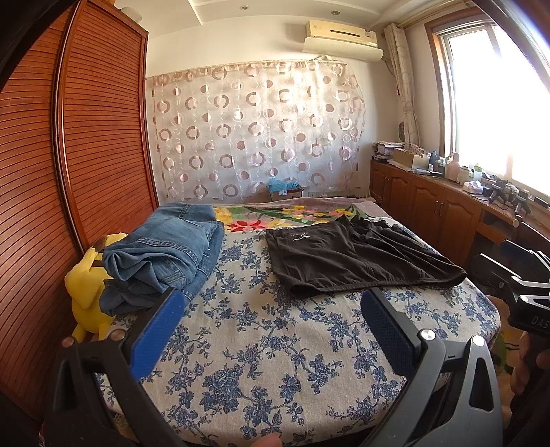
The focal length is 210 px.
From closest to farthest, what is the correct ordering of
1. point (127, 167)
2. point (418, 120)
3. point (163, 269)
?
point (163, 269) < point (127, 167) < point (418, 120)

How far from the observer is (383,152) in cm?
195.1

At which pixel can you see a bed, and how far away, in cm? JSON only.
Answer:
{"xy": [275, 360], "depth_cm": 22.5}

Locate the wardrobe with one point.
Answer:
[102,120]

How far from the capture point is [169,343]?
24.3cm

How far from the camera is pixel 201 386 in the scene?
187 millimetres

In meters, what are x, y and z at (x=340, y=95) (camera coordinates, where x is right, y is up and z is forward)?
(0.698, 1.400, 1.841)

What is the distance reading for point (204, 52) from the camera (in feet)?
5.104

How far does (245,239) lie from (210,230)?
0.124m

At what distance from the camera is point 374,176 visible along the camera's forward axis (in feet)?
7.065

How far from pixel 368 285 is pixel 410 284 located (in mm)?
84

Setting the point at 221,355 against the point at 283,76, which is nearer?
the point at 221,355

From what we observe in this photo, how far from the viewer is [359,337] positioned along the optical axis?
24.3 cm

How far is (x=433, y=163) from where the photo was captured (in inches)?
57.91

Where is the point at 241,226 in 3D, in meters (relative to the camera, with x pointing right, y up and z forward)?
(-0.195, 0.012, 1.265)

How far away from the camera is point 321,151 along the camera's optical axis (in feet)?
6.856

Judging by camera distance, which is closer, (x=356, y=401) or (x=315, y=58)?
(x=356, y=401)

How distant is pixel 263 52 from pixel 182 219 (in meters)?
2.177

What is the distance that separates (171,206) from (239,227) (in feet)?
2.638

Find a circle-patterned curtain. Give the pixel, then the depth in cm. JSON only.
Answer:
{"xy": [254, 130], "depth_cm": 196.4}
